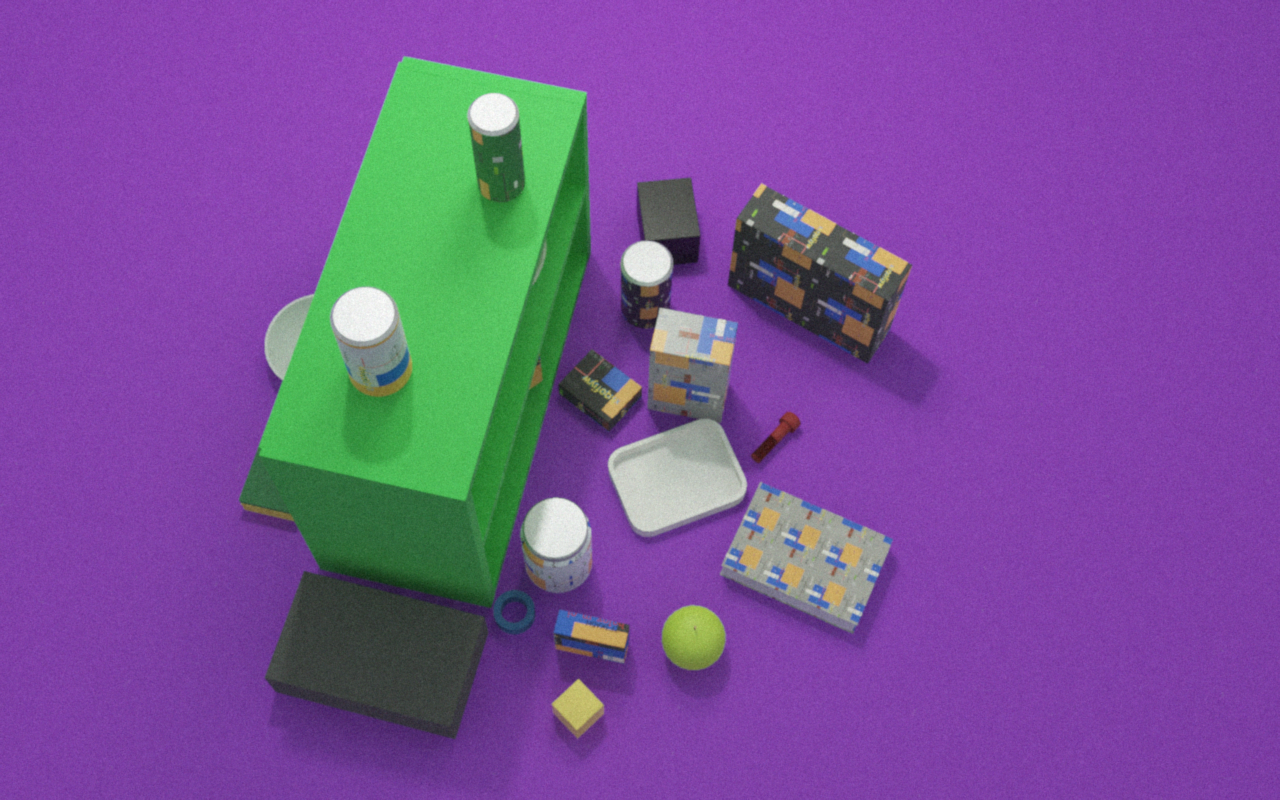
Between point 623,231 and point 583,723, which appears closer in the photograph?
point 583,723

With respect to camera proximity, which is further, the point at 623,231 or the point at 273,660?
the point at 623,231

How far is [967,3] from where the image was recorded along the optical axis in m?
2.267

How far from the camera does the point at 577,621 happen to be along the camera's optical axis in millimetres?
1790

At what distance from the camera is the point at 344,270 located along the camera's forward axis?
5.429 feet

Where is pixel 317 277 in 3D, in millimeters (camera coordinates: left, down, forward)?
(430, -163, 2057)

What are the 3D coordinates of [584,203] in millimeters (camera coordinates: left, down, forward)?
(70, -247, 1939)

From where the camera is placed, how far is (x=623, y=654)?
70.98 inches

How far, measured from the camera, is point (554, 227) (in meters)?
1.878

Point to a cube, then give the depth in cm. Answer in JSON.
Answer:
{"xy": [578, 708], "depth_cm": 177.3}

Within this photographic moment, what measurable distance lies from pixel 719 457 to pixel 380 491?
1.720ft

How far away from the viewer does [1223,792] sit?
5.857ft

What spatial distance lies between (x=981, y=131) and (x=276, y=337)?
39.83 inches

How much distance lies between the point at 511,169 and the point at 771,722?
2.329 feet

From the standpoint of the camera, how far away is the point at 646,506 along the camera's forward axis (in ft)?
6.305

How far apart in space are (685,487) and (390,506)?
45.2 cm

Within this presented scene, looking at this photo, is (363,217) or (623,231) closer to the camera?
(363,217)

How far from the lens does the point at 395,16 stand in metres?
2.243
